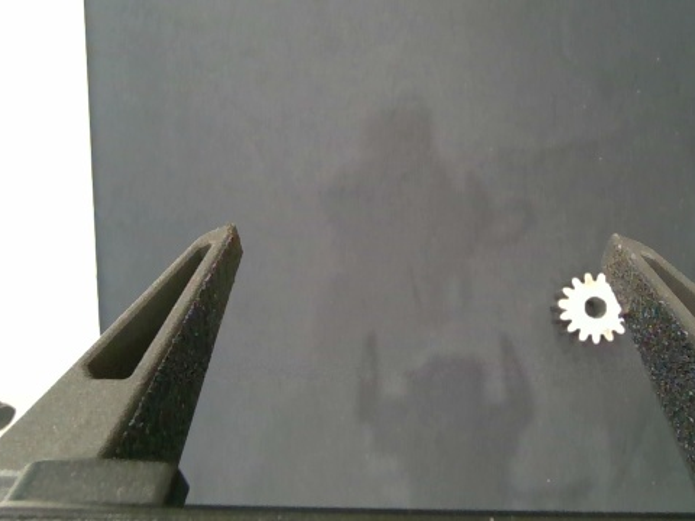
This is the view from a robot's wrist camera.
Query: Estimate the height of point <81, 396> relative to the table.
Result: 32.0 cm
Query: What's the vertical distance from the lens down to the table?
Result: 38.8 cm
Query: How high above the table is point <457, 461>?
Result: 0.0 cm
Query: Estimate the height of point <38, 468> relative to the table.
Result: 33.0 cm
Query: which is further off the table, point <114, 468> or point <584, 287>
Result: point <114, 468>
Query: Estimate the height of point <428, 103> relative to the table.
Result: 0.0 cm
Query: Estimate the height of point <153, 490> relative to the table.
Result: 32.9 cm
